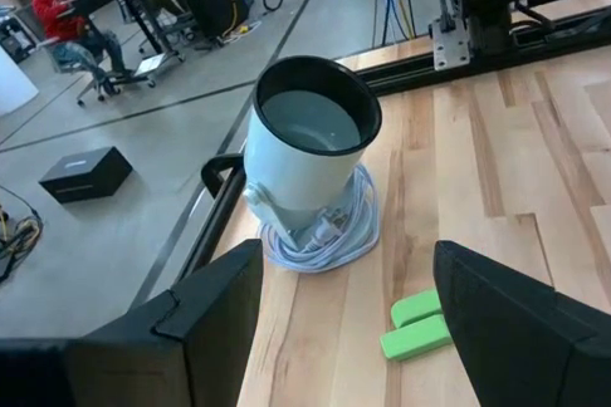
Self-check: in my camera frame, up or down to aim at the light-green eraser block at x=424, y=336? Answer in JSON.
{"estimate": "down"}
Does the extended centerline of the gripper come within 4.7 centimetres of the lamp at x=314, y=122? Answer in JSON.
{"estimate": true}
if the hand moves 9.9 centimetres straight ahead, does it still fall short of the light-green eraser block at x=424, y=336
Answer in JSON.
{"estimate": true}
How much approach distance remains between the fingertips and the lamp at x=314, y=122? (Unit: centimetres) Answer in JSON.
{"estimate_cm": 31.9}
